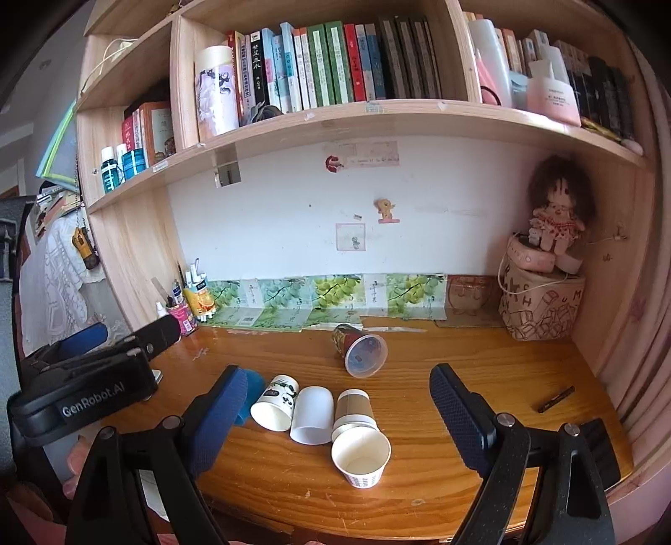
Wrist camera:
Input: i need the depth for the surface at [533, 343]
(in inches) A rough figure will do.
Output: 19 inches
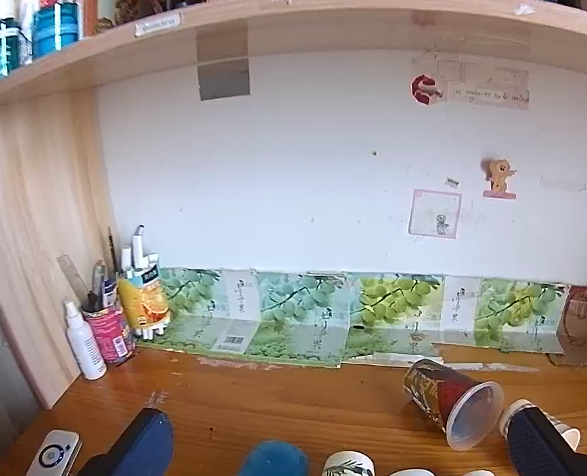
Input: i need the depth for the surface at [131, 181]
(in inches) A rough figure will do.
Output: 26 inches
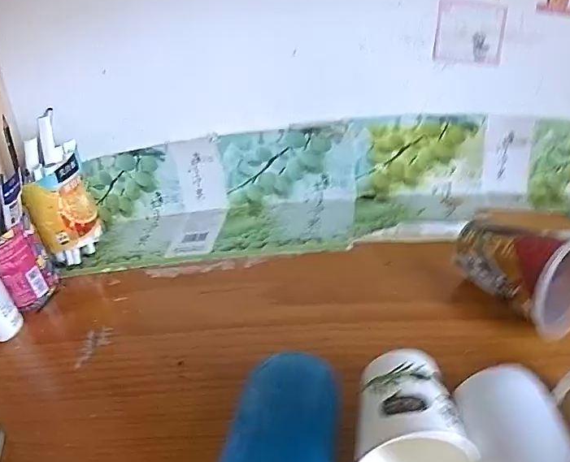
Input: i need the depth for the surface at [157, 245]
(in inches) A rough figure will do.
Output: 23 inches
